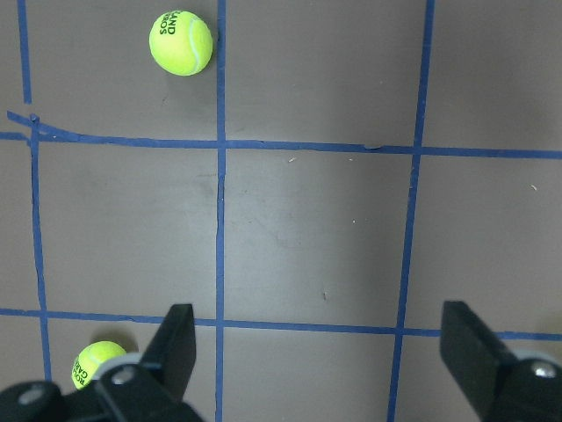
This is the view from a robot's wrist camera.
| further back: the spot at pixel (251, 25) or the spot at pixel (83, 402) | The spot at pixel (251, 25) |
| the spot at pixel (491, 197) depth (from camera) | 51 cm |
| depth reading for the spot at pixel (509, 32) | 47 cm |
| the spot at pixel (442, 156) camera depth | 50 cm |
